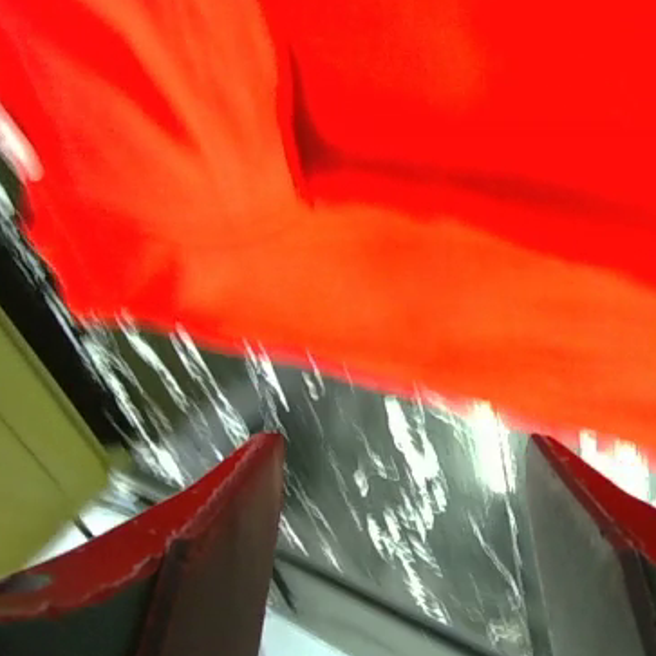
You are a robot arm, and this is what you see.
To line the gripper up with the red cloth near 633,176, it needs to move 0.063 m right.
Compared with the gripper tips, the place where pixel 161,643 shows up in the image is lower.
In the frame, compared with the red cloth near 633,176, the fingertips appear lower.
